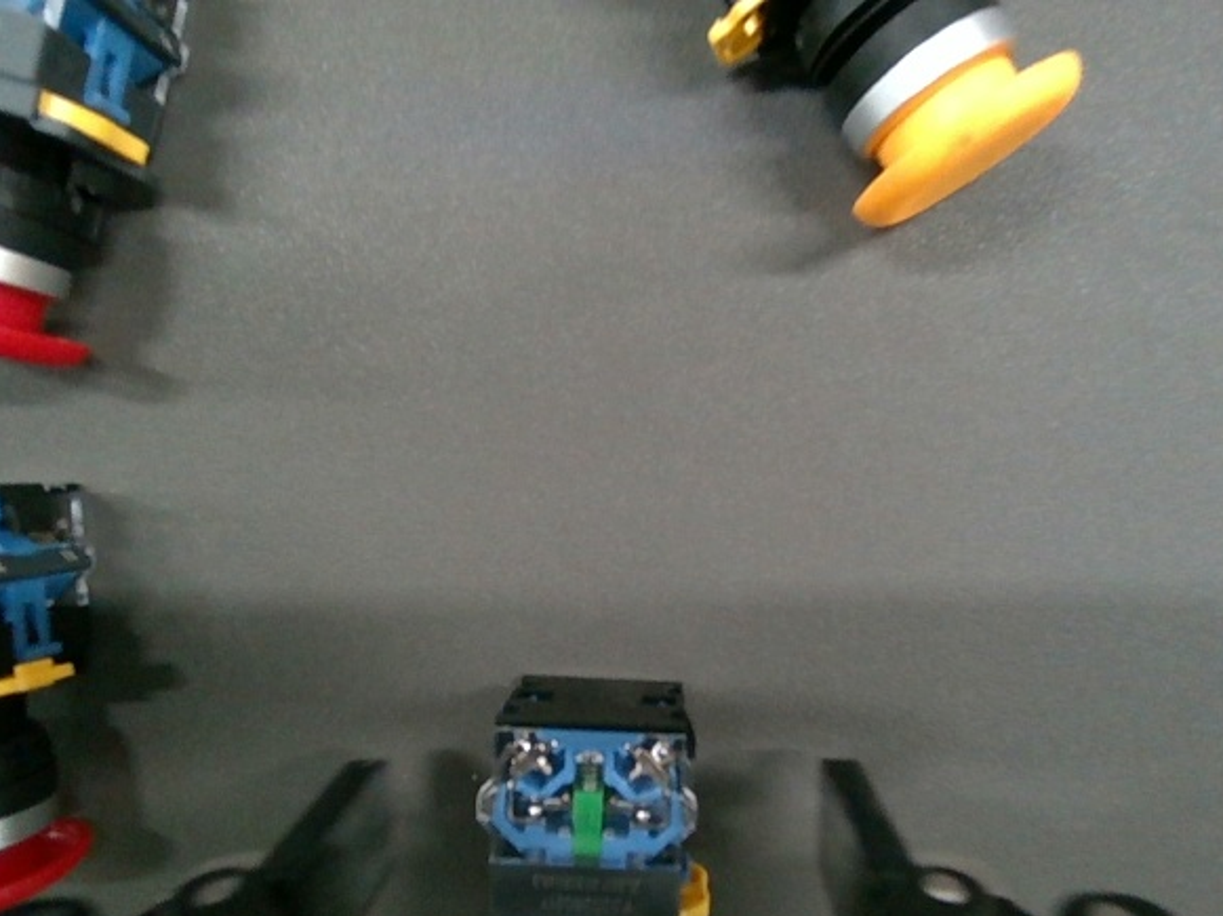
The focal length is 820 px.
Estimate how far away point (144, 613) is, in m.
0.163
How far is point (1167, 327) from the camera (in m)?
0.153
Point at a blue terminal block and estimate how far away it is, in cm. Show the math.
Pixel: (26, 552)
Endpoints: (27, 485), (27, 691)
Span in the image = 691 - 485 = 206 px
True span ≈ 3.8 cm
Distance = focal length × true span / span in the image = 820 × 3.8 / 206 = 15.1 cm
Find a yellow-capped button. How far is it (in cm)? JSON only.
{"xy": [984, 110], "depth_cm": 12.3}
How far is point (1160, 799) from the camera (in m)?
0.164
